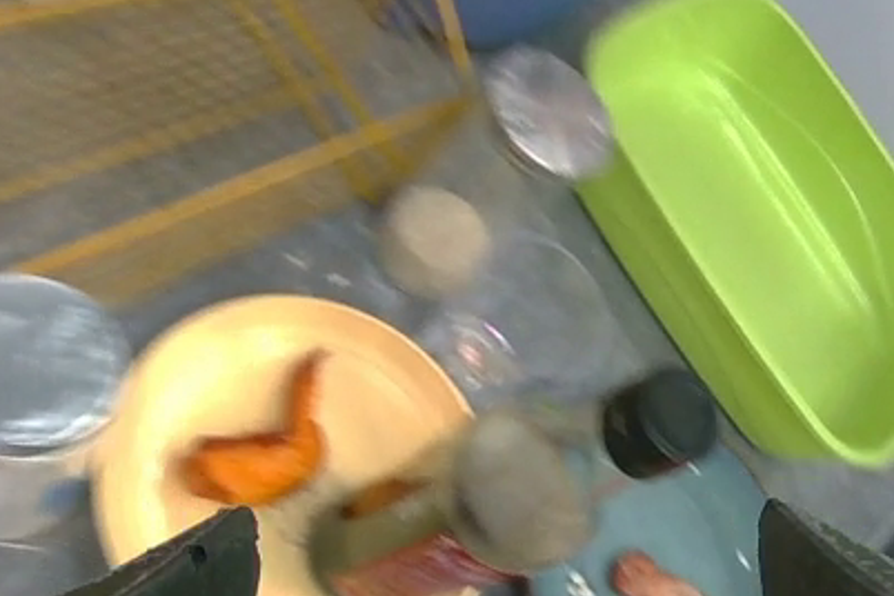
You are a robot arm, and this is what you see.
Q: Estimate how far the yellow plate at (214,372) sits to the left or right of the gripper tips. (Unit: cm) Round it. Just the number. Use signs: + is right.
A: -15
Q: How far are the fingers' ends from the bottle at (505,499), in cm? Round it. Just the number.
A: 15
Q: Estimate depth: the yellow plate at (214,372). (Unit: cm) Round it. Just the number.
A: 44
